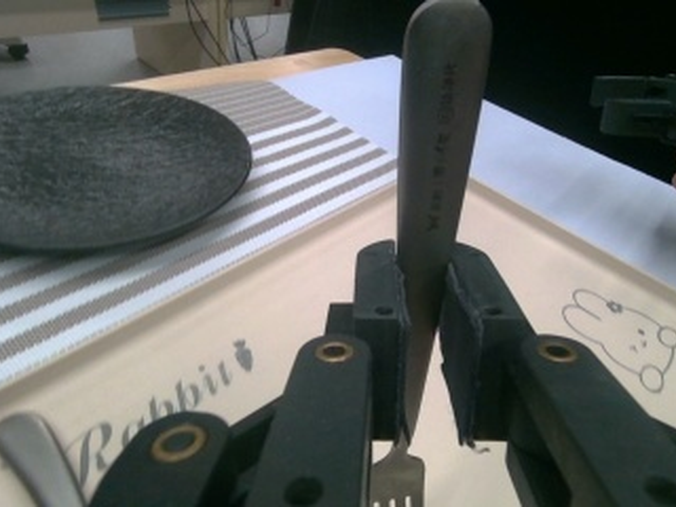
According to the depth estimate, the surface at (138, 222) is 292 mm from the camera.
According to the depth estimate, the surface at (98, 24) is 1347 mm from the camera.
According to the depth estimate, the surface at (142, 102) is 398 mm from the camera.
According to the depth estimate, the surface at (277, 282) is 286 mm from the camera.
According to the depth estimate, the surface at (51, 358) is 218 mm from the camera.
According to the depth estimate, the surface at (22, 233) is 268 mm from the camera.
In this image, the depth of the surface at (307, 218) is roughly 342 mm.
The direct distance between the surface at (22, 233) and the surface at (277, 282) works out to 143 mm.
